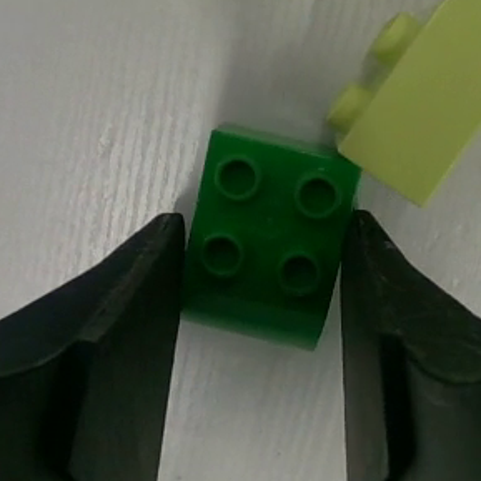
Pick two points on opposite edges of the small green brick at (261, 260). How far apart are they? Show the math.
Physical span ~ 4.0 cm
Edges: (245, 332), (289, 140)
Span in the image = sqrt((289 - 245)**2 + (332 - 140)**2) = 197 px
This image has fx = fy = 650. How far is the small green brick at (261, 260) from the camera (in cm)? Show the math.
Depth = focal length * physical span / span in the image = 650 * 4.0 / 197 = 13.2 cm
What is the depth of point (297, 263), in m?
0.130
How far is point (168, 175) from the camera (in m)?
0.146
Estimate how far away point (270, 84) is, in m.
0.142
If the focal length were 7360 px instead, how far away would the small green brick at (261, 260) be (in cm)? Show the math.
Depth = focal length * physical span / span in the image = 7360 * 4.0 / 197 = 149.4 cm
